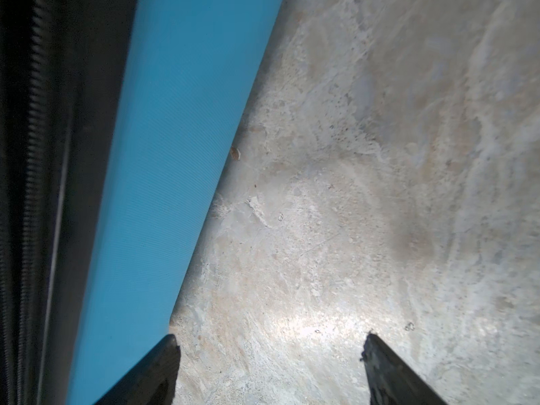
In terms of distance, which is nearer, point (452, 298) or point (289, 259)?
point (452, 298)

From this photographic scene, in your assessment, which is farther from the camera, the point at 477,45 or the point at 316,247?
the point at 316,247

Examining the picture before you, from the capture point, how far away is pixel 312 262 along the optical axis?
14.9cm

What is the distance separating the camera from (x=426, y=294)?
120 millimetres

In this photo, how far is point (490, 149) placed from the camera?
10.3cm

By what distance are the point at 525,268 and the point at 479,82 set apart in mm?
79

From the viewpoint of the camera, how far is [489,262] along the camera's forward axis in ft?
0.350

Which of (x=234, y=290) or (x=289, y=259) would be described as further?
(x=234, y=290)

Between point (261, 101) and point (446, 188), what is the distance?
11.3 centimetres

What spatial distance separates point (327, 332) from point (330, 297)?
2.5 centimetres

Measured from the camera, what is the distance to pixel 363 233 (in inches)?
5.17

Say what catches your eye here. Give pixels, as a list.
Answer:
- luggage (163,176)

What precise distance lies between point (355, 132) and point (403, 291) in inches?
3.42

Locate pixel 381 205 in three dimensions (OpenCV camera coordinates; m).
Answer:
(0.061, 0.002, 0.125)

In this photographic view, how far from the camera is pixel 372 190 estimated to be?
0.127 metres

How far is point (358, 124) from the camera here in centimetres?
12.6

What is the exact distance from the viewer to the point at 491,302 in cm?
10.8

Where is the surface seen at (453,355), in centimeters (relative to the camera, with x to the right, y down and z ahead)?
(9.8, 7.6, 11.7)
